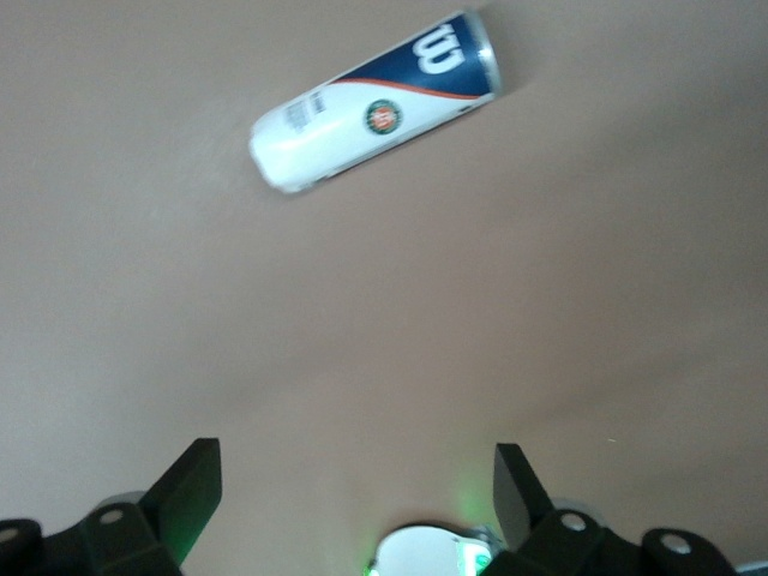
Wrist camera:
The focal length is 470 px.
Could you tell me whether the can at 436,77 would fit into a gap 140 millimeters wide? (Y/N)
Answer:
Y
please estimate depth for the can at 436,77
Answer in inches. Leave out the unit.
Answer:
14.2
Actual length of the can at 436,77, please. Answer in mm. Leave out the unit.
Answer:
214
